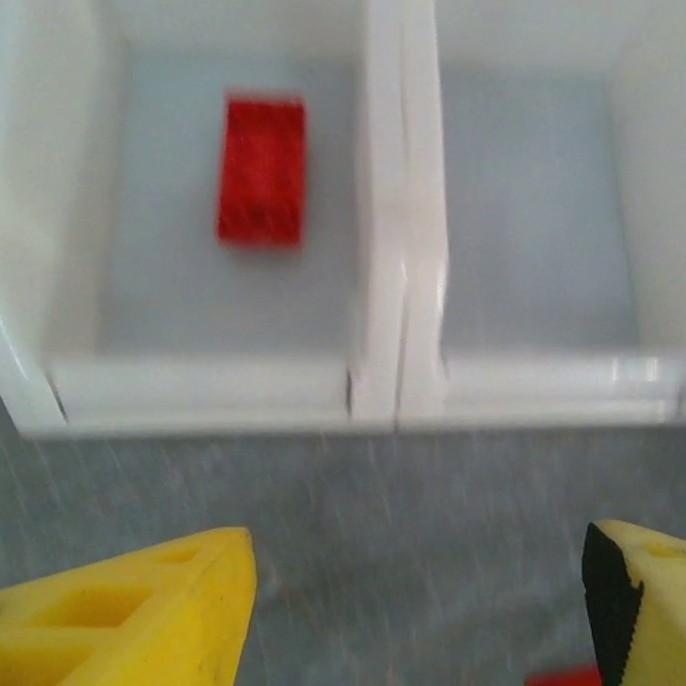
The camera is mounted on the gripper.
Q: Work out where to send the fingers, relative to themselves, to reach the red lego near (263, 175). No need to be exact. Spell it out.
A: left by sixty millimetres / up by thirty-six millimetres / forward by one hundred fifty-six millimetres
